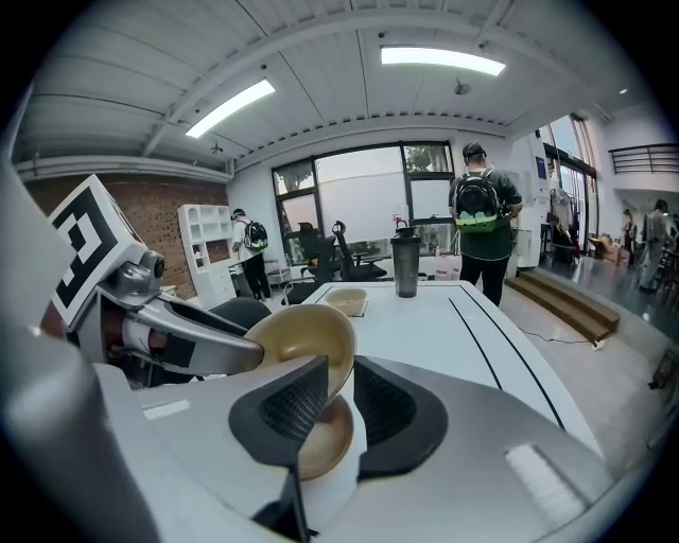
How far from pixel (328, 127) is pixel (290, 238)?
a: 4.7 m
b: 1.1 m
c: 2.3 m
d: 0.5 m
c
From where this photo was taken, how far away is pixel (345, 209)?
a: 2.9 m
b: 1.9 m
a
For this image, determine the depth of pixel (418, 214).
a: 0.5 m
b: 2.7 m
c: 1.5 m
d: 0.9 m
b
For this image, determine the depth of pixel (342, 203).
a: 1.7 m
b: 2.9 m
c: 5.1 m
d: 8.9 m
b
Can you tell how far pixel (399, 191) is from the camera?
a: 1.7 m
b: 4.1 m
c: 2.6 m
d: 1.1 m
c
